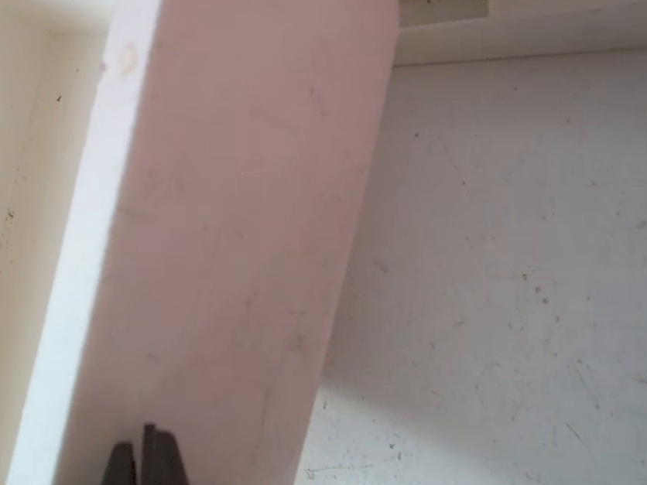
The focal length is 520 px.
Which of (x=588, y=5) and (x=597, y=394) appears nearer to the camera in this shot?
(x=588, y=5)

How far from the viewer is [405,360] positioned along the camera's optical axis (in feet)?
0.973

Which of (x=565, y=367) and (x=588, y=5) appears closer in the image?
(x=588, y=5)

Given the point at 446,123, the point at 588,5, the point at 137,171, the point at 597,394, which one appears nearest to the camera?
the point at 137,171

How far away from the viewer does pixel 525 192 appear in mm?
276

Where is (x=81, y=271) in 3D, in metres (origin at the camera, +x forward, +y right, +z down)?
(0.077, -0.038, 0.005)

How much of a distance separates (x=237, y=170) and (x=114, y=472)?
0.051 metres

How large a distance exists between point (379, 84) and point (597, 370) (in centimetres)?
18.1

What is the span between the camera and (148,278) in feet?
0.275

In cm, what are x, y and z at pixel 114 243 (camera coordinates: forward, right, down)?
(7.7, -3.2, 0.1)

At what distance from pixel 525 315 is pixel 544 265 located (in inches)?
0.85

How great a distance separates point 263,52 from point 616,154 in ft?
0.680

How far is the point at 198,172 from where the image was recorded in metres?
0.087

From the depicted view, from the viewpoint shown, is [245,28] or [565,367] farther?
[565,367]

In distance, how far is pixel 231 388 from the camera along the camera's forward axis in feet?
0.341

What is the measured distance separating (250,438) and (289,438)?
12 mm

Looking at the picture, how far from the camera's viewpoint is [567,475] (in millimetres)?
261

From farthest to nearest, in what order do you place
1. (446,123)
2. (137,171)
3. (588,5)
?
(446,123) > (588,5) > (137,171)

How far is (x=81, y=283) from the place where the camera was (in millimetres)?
77

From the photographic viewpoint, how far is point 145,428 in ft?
0.296

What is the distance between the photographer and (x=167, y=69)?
79 mm

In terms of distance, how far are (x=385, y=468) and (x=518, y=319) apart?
0.306ft

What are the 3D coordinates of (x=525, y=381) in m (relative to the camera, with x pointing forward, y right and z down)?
(0.271, 0.077, 0.052)
